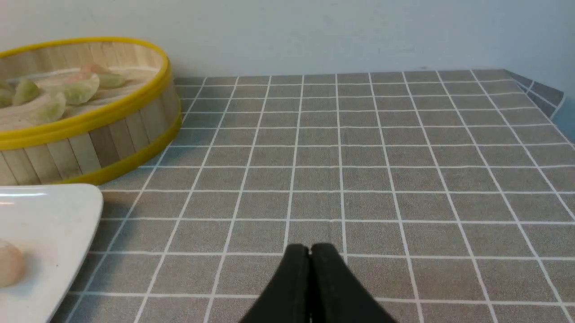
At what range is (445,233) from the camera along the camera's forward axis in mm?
322

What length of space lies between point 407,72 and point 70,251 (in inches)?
18.18

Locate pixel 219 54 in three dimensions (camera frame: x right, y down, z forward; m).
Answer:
(-0.096, -0.158, 0.584)

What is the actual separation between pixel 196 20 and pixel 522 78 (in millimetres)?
465

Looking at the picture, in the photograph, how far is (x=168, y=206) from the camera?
1.192ft

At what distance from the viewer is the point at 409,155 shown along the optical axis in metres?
0.41

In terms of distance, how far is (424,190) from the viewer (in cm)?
36.5

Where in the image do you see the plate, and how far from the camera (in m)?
(50, 216), 0.342 m

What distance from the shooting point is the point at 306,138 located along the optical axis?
44.3 centimetres

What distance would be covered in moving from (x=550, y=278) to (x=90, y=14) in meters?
0.60

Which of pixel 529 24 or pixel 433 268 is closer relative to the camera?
pixel 433 268

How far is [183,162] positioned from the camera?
0.42 meters

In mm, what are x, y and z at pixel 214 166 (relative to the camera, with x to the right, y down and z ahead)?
(-73, 1, 410)

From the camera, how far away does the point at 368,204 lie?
0.35m

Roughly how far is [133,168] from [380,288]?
268mm

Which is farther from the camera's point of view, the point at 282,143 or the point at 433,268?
the point at 282,143

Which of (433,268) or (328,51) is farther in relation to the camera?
(328,51)

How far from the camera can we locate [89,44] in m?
0.54
